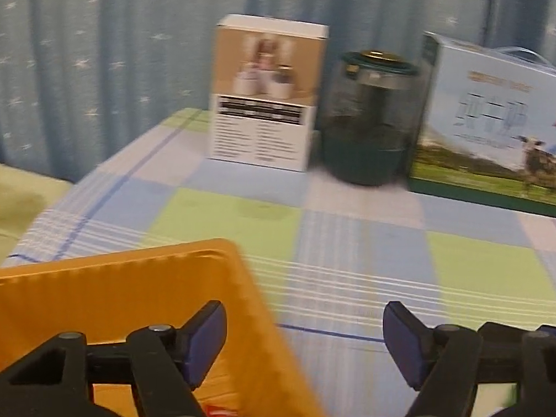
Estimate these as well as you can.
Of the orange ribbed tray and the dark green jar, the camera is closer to the orange ribbed tray.
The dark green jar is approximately 11.9 centimeters in width.
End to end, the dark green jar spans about 17.4 centimeters.
